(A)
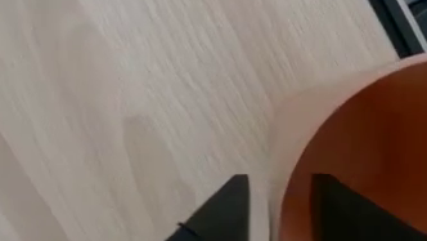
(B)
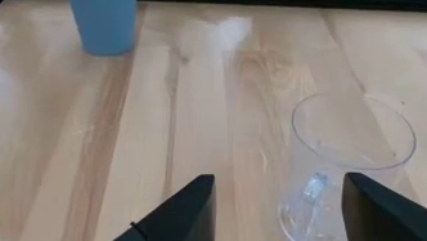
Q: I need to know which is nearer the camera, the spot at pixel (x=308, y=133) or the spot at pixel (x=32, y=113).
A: The spot at pixel (x=308, y=133)
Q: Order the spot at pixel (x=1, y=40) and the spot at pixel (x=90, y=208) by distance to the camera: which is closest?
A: The spot at pixel (x=90, y=208)
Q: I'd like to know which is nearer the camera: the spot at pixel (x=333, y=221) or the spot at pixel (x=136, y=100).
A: The spot at pixel (x=333, y=221)
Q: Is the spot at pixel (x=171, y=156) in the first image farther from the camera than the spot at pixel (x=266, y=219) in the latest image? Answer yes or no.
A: No
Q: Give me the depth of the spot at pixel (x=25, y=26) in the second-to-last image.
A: 21.4cm
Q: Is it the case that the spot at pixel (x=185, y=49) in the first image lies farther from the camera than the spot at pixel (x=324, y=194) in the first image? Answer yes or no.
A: Yes
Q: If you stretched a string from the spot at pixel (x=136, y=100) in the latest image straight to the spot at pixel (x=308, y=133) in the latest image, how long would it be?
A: 18.6cm
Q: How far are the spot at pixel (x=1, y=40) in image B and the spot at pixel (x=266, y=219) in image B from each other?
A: 35.9cm
